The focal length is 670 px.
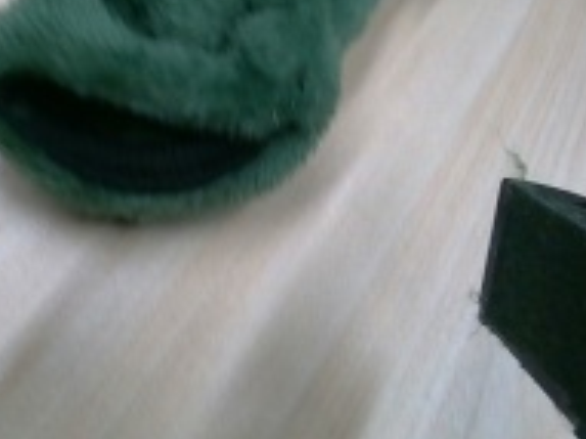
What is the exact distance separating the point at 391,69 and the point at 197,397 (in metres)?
0.084

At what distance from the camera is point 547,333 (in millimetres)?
84

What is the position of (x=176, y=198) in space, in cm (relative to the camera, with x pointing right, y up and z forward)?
(-2.2, 0.4, 12.1)

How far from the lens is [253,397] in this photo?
12.3 cm

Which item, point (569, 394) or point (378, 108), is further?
point (378, 108)

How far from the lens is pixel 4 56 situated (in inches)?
4.23

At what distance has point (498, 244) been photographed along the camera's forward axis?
3.66 inches

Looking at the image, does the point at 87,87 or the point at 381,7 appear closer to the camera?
the point at 87,87

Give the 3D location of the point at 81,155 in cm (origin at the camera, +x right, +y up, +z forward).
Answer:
(-3.8, 1.2, 11.6)

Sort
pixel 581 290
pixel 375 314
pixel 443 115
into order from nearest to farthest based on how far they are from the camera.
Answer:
pixel 581 290 → pixel 375 314 → pixel 443 115

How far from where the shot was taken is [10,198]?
4.88 inches

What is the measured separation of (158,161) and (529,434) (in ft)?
0.273

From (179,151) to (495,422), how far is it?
7.5 centimetres

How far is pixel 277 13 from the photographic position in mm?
120

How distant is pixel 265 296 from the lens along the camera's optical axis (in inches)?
5.11

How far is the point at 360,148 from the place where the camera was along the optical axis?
0.480 ft

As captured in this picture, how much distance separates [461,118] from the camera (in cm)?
15.5

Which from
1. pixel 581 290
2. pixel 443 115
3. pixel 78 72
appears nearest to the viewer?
pixel 581 290

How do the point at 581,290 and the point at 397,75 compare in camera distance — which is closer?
the point at 581,290

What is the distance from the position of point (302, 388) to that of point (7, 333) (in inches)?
2.14

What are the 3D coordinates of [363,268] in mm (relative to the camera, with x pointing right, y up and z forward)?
(13, -9, 136)

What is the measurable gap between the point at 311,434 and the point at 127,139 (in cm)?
6.2

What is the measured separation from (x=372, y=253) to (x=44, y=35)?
0.075 m
